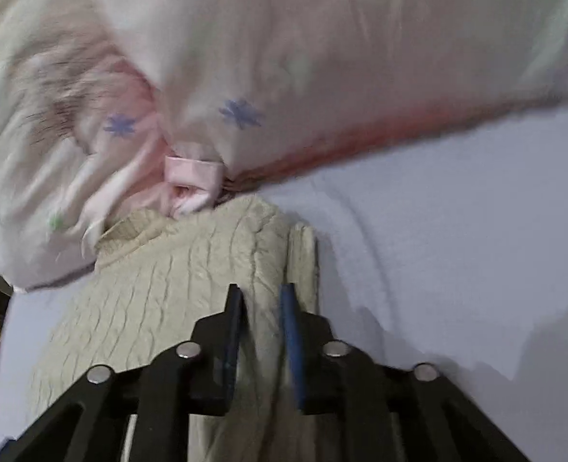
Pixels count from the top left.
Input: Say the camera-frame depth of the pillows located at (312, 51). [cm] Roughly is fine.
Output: It's 13 cm away.
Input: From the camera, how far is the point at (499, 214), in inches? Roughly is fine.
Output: 5 in, roughly.
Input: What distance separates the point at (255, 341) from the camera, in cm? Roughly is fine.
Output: Estimated at 11 cm.
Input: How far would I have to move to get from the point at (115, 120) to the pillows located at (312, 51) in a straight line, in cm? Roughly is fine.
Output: ~17 cm
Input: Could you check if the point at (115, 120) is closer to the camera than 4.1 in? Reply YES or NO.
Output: NO
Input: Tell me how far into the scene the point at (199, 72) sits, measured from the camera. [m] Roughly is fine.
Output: It's roughly 0.15 m from the lens.
